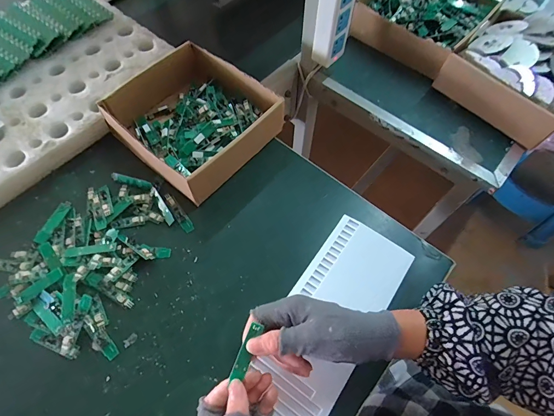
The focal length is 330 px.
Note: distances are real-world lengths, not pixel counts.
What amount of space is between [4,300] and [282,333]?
35.8 centimetres

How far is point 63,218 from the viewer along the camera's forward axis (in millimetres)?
463

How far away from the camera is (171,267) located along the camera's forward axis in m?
0.44

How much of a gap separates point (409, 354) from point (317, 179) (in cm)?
26.4

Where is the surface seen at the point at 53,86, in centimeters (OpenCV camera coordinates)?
(-36.6, -19.8, 54.6)

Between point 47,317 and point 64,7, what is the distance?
21.95 inches

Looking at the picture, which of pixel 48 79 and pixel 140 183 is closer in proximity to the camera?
pixel 140 183

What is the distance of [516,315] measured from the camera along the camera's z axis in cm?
33.3

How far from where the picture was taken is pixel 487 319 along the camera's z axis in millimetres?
331

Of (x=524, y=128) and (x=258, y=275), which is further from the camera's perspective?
(x=524, y=128)

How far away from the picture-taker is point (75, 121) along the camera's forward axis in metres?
0.51

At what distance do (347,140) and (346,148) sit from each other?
3.2 cm

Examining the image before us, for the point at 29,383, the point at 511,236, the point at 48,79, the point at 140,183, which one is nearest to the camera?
the point at 29,383

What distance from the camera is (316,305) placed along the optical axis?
342 millimetres

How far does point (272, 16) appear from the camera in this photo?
27.72 inches

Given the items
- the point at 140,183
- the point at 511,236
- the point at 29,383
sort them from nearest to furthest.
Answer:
the point at 29,383
the point at 140,183
the point at 511,236

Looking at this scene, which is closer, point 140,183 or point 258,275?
point 258,275

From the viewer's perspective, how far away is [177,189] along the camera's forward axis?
1.611 feet

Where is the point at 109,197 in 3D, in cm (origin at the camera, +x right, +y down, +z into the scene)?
(-24.0, -1.5, 47.8)

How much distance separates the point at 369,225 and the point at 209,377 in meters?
0.28

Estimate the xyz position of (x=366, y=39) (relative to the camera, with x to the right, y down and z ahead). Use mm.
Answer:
(169, -320, 631)

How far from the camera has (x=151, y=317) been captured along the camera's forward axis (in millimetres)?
411

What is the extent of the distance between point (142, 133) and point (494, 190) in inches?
21.99
